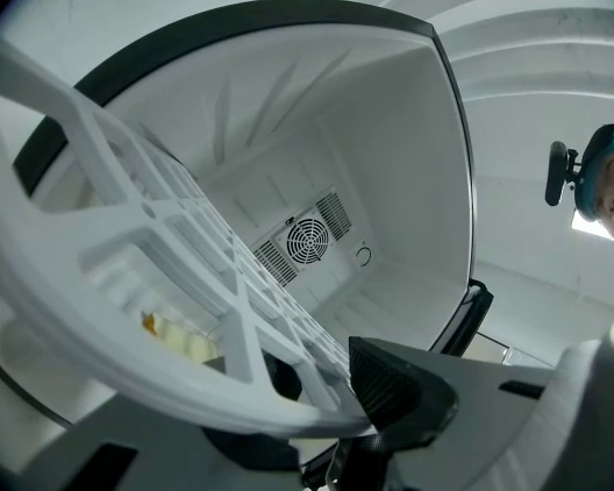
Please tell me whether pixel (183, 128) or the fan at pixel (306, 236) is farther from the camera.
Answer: The fan at pixel (306, 236)
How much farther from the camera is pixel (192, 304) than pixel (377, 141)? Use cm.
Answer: Around 3.4 centimeters
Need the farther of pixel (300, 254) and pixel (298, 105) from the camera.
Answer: Pixel (300, 254)
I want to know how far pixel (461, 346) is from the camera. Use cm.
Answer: Around 20.2 centimeters
